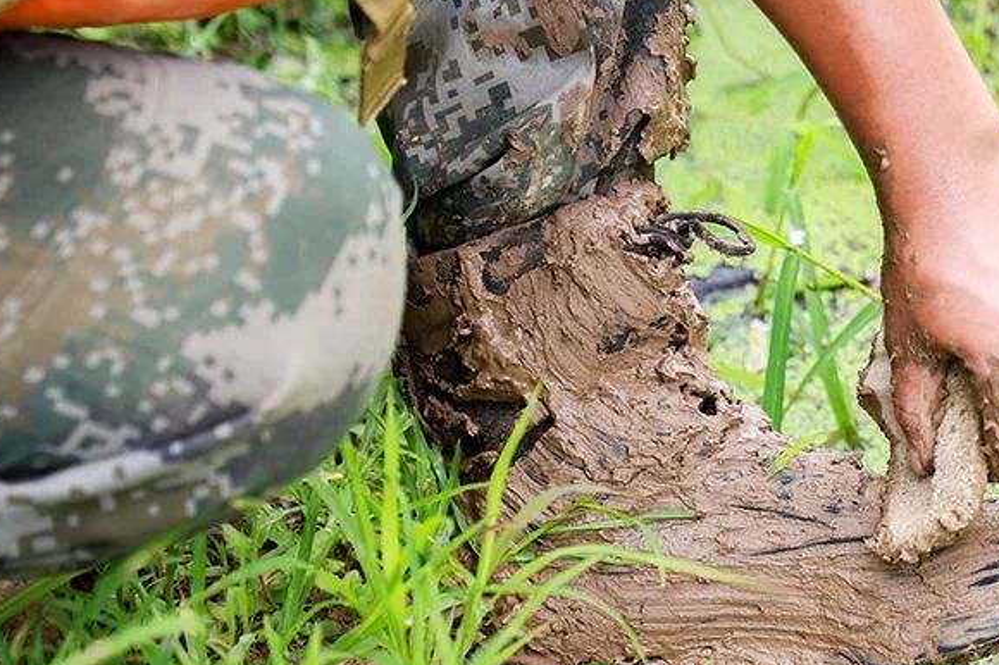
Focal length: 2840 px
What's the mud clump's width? 39mm
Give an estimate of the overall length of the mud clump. 90mm
